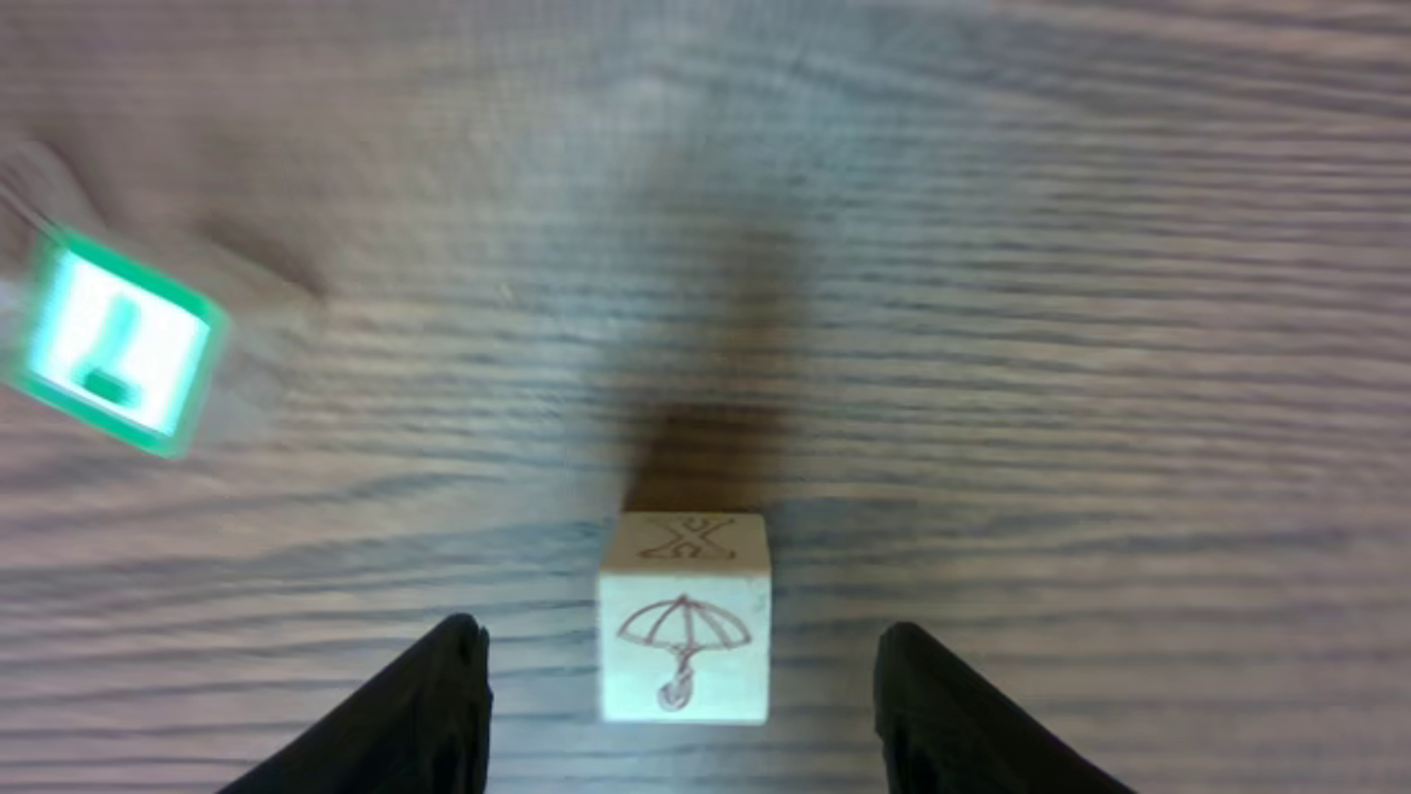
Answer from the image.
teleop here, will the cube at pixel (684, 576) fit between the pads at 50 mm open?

yes

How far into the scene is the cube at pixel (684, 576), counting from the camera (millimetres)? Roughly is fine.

122

